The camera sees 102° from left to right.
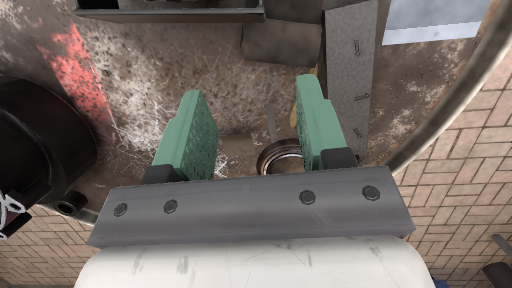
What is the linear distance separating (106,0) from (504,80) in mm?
1551

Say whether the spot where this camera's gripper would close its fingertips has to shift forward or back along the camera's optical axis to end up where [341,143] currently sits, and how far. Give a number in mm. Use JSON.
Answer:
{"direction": "back", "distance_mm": 50}

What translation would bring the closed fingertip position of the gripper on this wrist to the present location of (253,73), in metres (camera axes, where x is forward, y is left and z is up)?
(0.061, 0.000, 0.041)

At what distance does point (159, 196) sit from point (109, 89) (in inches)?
7.40

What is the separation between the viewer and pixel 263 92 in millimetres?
199

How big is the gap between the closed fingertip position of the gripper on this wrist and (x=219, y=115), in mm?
92

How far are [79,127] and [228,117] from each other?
0.148 metres

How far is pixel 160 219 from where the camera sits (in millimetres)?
66

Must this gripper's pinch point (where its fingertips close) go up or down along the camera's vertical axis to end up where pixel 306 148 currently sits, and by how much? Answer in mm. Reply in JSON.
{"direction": "down", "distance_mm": 24}

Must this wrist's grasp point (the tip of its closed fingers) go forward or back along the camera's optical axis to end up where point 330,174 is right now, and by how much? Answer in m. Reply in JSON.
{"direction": "back", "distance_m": 0.064}

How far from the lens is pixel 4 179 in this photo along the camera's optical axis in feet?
0.514

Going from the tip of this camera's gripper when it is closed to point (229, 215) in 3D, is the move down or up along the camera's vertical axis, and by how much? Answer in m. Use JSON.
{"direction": "down", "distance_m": 0.044}

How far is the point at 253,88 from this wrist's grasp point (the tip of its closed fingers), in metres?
0.074

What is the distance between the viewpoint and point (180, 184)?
0.072 metres

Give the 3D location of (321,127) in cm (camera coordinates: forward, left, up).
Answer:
(8.5, -2.7, 0.7)

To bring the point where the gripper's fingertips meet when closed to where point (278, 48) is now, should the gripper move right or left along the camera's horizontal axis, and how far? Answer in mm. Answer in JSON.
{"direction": "right", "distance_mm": 19}

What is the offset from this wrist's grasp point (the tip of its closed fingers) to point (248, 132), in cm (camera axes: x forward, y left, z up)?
(9.4, 0.6, -1.0)

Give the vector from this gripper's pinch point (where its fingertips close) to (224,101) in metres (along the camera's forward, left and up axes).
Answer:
(0.077, 0.029, 0.019)

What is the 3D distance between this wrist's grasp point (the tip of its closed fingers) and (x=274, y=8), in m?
0.090

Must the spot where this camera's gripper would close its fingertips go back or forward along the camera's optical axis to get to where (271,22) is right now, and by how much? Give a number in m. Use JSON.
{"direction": "forward", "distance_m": 0.029}
